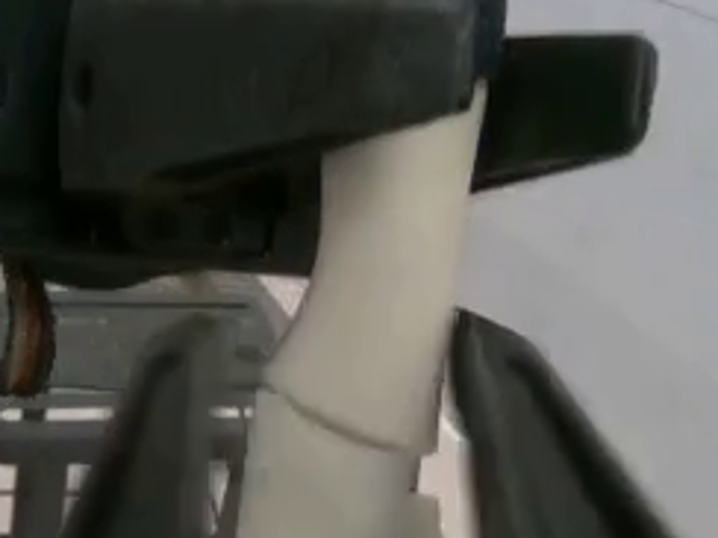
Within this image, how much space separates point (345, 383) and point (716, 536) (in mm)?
619

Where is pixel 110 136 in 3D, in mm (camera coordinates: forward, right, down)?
(143, -37, -20)

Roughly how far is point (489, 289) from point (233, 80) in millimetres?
761

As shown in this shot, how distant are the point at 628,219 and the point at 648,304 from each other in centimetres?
7.0

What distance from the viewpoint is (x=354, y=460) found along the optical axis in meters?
0.116

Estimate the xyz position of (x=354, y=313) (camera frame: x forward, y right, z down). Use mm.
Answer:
(117, -1, 5)

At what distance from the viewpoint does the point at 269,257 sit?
172 millimetres

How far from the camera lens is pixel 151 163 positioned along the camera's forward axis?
0.453ft

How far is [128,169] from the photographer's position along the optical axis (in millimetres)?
142

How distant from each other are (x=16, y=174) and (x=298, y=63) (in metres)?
0.064

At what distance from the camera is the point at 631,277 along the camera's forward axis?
75.3 centimetres

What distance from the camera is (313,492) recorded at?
4.53 inches

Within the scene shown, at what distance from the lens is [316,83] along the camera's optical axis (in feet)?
0.385

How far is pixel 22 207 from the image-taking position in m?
0.162

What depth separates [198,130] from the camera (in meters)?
0.130

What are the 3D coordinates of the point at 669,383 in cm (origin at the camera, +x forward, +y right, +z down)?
(71.2, 22.0, 8.4)
